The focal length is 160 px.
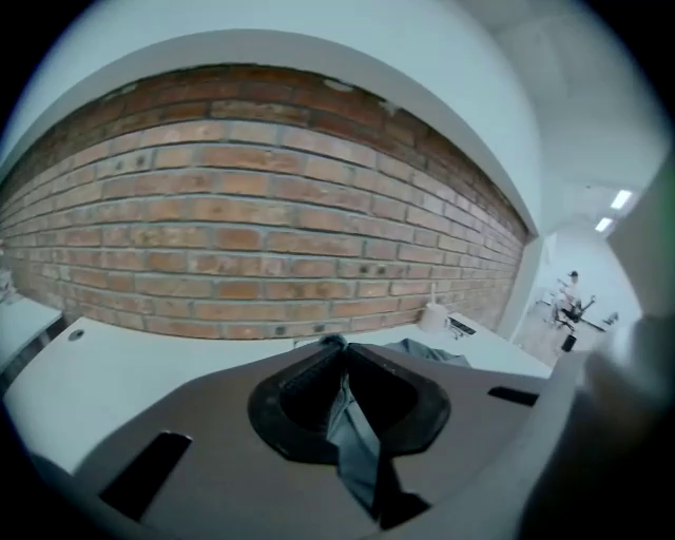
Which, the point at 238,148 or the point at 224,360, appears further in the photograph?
the point at 224,360

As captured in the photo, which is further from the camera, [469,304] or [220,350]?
[469,304]

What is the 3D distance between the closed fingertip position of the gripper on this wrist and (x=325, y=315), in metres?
0.339

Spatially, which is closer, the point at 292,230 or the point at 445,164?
the point at 292,230

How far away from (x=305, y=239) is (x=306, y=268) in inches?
2.73

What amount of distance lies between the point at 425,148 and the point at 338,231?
1.315 feet

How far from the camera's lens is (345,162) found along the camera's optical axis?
1.119ft

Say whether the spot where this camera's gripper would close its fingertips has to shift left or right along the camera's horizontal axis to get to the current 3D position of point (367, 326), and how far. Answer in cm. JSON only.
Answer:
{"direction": "right", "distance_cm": 7.7}

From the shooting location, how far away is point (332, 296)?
42.7cm

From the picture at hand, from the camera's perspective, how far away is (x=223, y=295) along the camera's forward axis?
0.323 metres

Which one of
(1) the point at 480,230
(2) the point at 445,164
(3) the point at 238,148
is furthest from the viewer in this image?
(1) the point at 480,230

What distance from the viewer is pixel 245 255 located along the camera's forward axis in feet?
1.057

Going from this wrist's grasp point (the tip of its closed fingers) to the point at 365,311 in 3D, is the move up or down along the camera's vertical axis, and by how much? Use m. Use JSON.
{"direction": "down", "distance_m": 0.083}

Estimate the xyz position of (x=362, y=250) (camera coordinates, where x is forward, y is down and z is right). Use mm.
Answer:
(420, -47, 55)

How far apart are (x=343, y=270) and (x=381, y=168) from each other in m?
0.293

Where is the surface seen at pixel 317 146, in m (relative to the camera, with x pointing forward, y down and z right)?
(0.309, -0.280, -0.055)

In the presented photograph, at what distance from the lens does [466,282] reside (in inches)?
26.64

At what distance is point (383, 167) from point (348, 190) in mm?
124

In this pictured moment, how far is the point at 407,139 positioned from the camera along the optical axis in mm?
372

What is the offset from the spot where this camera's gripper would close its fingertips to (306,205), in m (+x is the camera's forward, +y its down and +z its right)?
(0.231, -0.196, -0.088)

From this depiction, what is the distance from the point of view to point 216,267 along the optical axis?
304 mm

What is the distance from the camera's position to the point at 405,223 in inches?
17.57

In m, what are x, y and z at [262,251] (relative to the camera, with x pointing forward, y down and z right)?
(0.333, -0.037, -0.179)

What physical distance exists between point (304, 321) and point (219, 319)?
0.221 metres

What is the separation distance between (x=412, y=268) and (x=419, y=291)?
10.9 centimetres

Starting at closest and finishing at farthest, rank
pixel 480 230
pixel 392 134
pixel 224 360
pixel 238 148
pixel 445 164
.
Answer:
pixel 238 148, pixel 224 360, pixel 392 134, pixel 445 164, pixel 480 230

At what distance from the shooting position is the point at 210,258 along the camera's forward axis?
0.294 meters
